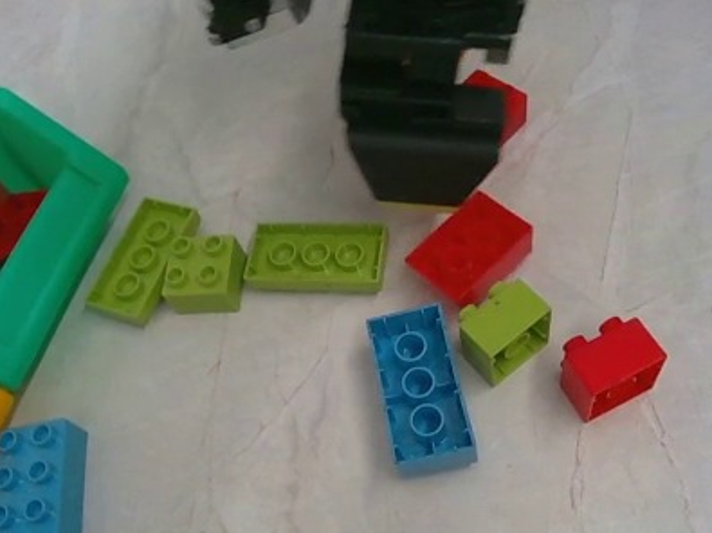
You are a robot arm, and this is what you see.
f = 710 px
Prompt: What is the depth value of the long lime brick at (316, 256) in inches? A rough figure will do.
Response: 13

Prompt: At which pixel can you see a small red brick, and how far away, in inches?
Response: (611, 368), 10 inches

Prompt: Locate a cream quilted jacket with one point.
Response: Not in the image.

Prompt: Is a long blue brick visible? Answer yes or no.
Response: Yes.

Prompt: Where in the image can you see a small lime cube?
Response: (505, 330)

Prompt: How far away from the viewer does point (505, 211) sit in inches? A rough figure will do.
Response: 12

